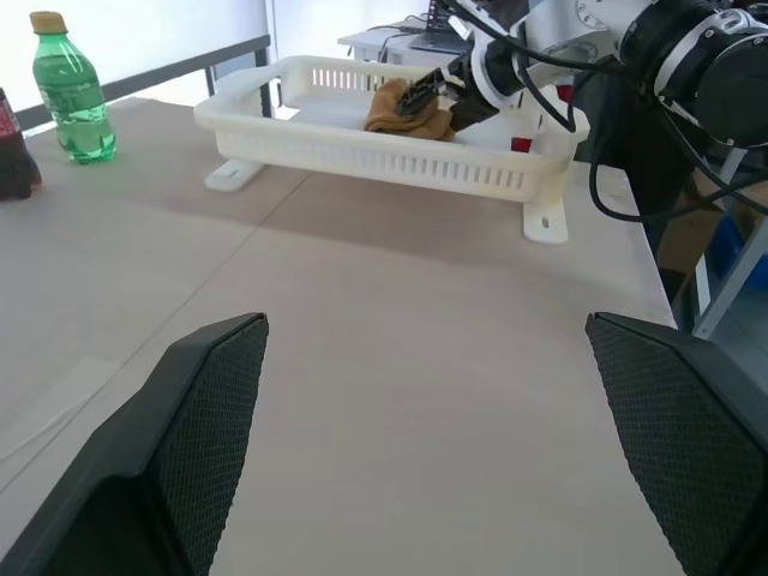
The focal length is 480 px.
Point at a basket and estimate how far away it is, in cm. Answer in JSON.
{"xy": [396, 167], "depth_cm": 42.4}
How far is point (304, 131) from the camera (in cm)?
42.1
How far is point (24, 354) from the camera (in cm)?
32.5
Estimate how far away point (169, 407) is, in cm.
6.4
